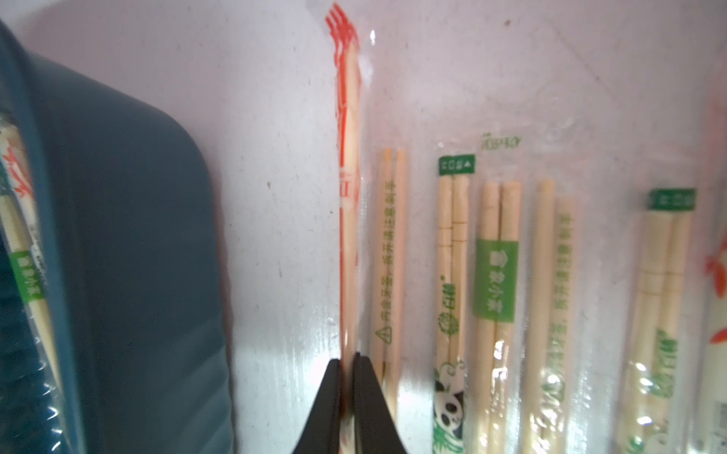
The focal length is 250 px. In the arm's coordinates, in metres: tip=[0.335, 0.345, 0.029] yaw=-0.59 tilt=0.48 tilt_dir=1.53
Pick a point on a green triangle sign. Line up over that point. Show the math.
Green triangle sign: pixel (384, 333)
Spot straight below the gripper: (361, 354)
Offset right in the image: about 0.009 m
Offset up in the image: about 0.010 m
Image right, in the arm's axes = (cos(yaw), sin(yaw)) = (cos(-0.59), sin(-0.59)) = (0.831, -0.556)
Image up, in the arm's axes = (-sin(yaw), cos(yaw)) = (0.556, 0.831)
Move = offset right * image right + offset up * image up = 0.009 * (0.831, -0.556) + 0.010 * (0.556, 0.831) = (0.013, 0.003) m
Target = tip + move = (0.335, 0.345) + (0.013, 0.003) = (0.348, 0.348) m
Distance to move = sqrt(0.013^2 + 0.003^2) = 0.013 m
Lined up before moving (within 0.02 m)? 0.013 < 0.02, so yes
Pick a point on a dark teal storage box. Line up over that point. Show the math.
Dark teal storage box: pixel (119, 171)
Spot straight below the gripper: (361, 354)
Offset right in the image: about -0.063 m
Offset up in the image: about 0.067 m
Image right, in the arm's axes = (cos(yaw), sin(yaw)) = (cos(-0.59), sin(-0.59)) = (0.831, -0.556)
Image up, in the arm's axes = (-sin(yaw), cos(yaw)) = (0.556, 0.831)
Move = offset right * image right + offset up * image up = -0.063 * (0.831, -0.556) + 0.067 * (0.556, 0.831) = (-0.015, 0.091) m
Target = tip + move = (0.335, 0.345) + (-0.015, 0.091) = (0.320, 0.436) m
Distance to move = sqrt((-0.015)^2 + 0.091^2) = 0.092 m
Lined up before moving (within 0.02 m)? 0.092 >= 0.02, so no
